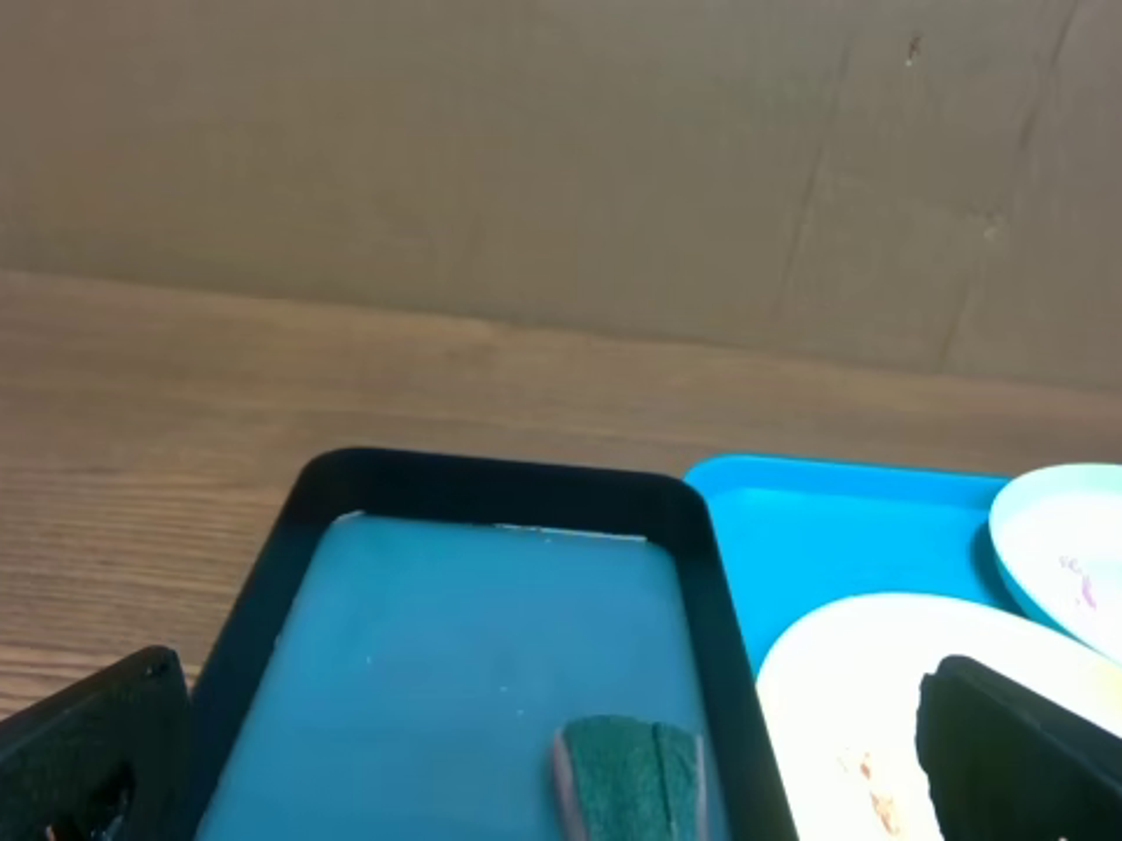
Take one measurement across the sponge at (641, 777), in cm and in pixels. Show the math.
True size ≈ 4.9 cm
Edges: (552, 777), (702, 777)
Size in the image = 702 − 552 = 150 px
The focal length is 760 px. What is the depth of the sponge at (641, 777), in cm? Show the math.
Depth = focal length × true size / size in the image = 760 × 4.9 / 150 = 24.8 cm
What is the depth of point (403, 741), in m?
0.27
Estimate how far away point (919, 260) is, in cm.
59.1
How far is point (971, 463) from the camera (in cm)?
49.7
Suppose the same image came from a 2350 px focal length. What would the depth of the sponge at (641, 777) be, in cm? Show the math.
Depth = focal length × true size / size in the image = 2350 × 4.9 / 150 = 76.8 cm
